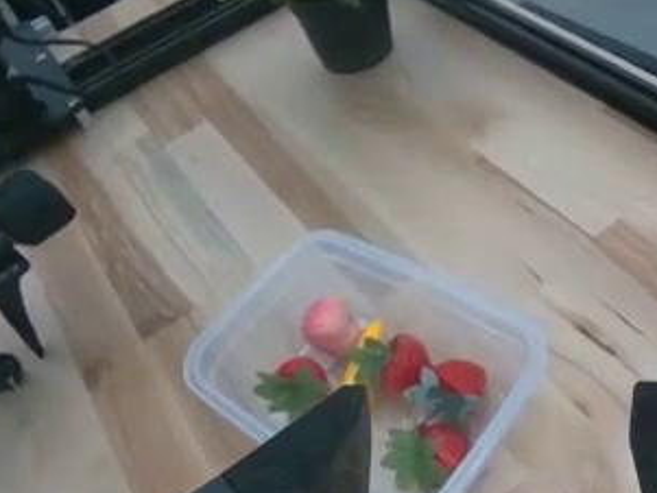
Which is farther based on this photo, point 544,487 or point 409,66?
point 409,66

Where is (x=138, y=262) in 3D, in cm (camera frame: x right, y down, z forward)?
(-13.5, 1.3, 53.9)

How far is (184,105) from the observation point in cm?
66.0

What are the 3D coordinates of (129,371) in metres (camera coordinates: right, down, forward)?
(-0.124, 0.081, 0.471)

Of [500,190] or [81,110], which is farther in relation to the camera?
[81,110]

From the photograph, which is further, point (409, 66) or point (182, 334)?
point (409, 66)

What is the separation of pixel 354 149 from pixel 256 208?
8.7cm

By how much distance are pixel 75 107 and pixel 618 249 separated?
1.600 feet

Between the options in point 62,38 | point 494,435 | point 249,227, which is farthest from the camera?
point 62,38

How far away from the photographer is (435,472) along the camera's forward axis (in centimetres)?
33.5

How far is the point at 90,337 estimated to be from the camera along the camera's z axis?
502 mm

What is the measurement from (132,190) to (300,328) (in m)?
0.237

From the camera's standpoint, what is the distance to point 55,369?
493mm

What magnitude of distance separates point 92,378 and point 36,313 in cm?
9.0

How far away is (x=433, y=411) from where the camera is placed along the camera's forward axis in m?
0.358

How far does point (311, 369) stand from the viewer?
39.3cm

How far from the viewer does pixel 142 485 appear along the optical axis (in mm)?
412

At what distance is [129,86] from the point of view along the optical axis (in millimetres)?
703

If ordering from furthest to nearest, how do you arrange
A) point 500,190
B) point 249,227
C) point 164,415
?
point 249,227 > point 500,190 > point 164,415

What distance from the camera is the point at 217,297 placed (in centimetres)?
49.2

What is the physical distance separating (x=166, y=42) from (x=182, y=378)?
38.3 cm

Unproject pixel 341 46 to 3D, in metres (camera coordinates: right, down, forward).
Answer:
(0.013, -0.164, 0.601)

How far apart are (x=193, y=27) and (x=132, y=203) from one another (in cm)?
22.3
